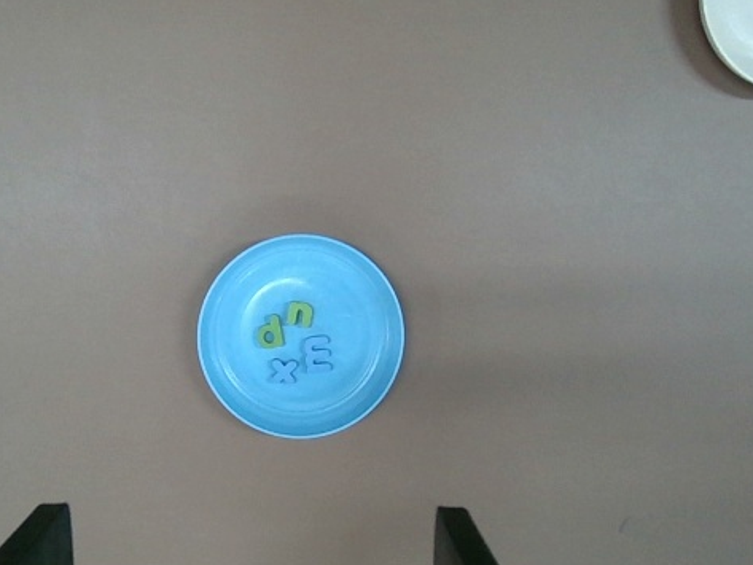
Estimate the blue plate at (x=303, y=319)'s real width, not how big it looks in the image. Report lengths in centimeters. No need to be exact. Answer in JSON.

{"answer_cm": 20}

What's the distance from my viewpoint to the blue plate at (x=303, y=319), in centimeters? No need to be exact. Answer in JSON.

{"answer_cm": 62}

